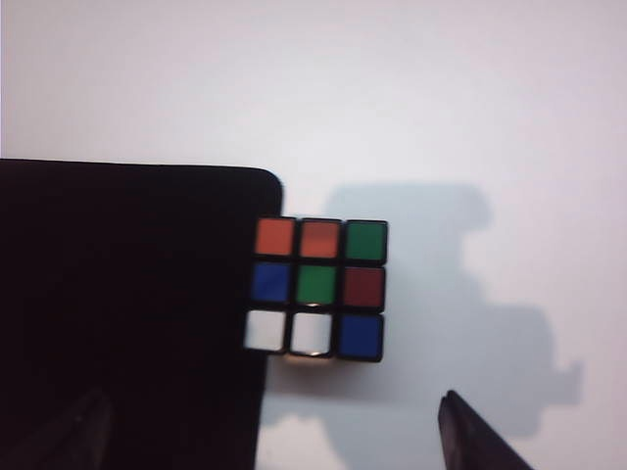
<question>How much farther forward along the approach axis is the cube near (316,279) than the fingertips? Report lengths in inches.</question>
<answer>3.4 inches along the approach axis.</answer>
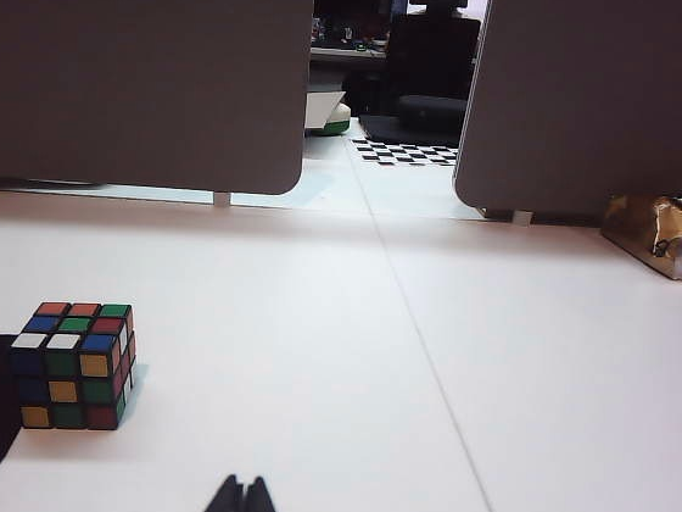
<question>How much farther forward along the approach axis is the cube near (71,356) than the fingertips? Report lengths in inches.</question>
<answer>7.3 inches along the approach axis.</answer>
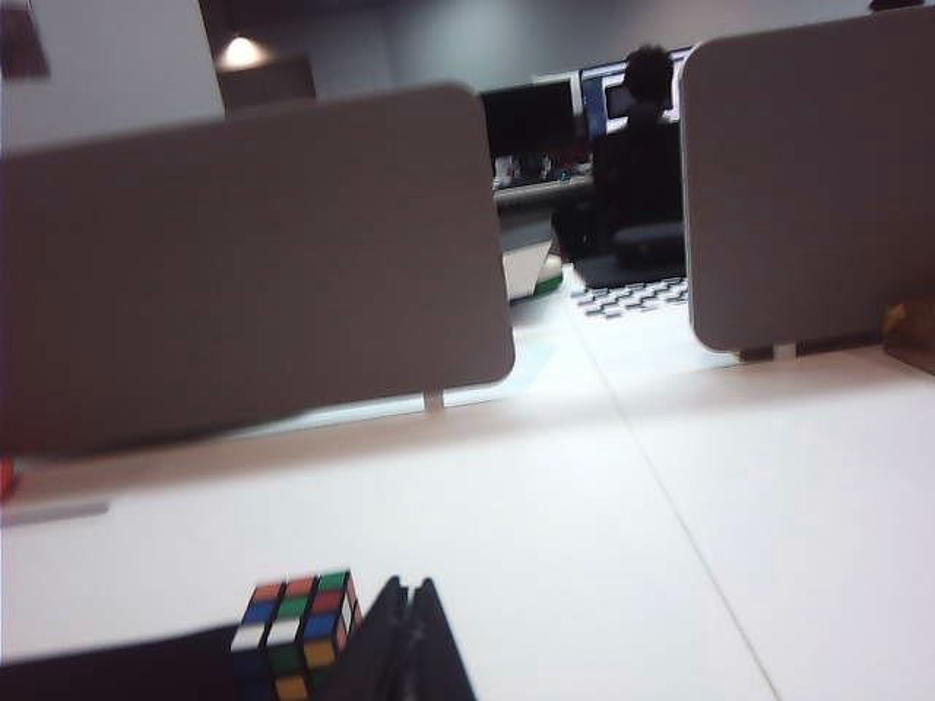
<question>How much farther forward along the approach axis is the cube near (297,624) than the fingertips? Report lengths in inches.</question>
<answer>6.4 inches along the approach axis.</answer>
